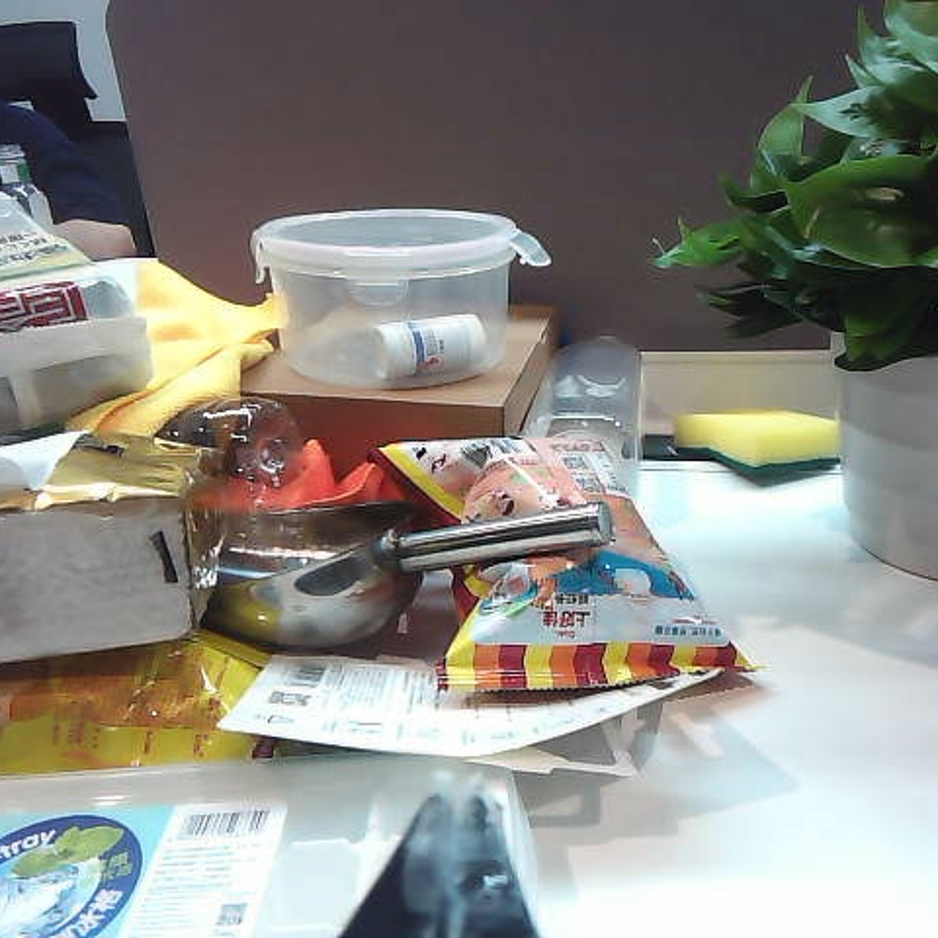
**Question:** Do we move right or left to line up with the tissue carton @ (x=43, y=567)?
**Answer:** left

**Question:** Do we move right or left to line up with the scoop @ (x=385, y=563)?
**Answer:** left

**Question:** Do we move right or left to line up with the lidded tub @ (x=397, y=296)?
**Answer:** left

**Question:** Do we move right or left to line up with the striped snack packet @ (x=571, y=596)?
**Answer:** right

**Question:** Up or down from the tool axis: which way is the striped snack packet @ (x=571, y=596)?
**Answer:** down

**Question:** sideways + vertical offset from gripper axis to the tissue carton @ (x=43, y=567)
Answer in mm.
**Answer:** left by 168 and down by 114

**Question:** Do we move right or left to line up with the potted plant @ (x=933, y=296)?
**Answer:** right

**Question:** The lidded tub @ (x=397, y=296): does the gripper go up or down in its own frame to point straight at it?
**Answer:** down

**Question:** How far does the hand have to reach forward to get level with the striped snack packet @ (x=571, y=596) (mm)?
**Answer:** 227

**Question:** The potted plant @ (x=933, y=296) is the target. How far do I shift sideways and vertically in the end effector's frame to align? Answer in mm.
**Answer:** right by 165 and down by 49

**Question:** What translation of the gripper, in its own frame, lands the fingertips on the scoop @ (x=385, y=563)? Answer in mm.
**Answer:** left by 61, down by 157 and forward by 245

